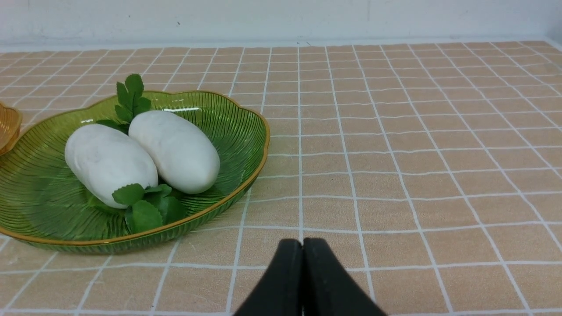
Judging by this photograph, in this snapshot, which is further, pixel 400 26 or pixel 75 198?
pixel 400 26

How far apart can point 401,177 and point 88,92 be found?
0.454 m

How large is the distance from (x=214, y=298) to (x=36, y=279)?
134mm

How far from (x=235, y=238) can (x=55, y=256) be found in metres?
0.139

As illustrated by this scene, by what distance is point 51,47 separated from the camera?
73.6cm

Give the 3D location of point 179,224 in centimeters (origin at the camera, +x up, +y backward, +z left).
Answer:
(-4.3, -29.4, 8.1)

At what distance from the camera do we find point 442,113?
498mm

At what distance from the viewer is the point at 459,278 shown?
28.7 cm

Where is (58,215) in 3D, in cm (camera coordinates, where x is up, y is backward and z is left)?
(-4.4, -34.8, 20.1)

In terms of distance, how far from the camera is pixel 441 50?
0.682m

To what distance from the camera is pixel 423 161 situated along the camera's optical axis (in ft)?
1.355

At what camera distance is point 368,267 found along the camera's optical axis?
0.974 ft

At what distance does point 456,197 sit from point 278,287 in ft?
1.039

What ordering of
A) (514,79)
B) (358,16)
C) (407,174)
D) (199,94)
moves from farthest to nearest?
(358,16) → (514,79) → (199,94) → (407,174)

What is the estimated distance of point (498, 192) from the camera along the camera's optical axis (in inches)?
14.48

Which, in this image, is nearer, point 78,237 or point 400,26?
point 78,237

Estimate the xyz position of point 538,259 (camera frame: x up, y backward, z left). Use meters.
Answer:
(-0.071, -0.300, -0.187)

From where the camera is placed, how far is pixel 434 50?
68.3 centimetres

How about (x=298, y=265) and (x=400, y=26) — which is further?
(x=400, y=26)

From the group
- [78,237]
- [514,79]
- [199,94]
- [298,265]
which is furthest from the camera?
[514,79]

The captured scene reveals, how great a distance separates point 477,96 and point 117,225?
46.5cm

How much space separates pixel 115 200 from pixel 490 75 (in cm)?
53.7

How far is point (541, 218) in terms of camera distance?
338 mm
